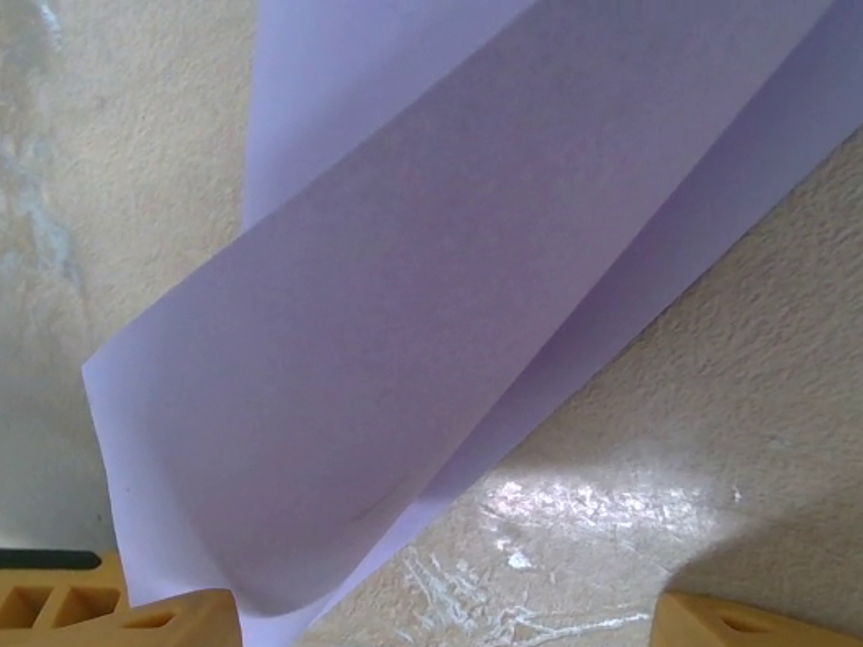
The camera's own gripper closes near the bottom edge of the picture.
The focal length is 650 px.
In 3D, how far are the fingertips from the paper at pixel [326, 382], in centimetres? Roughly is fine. Approximately 4 centimetres.
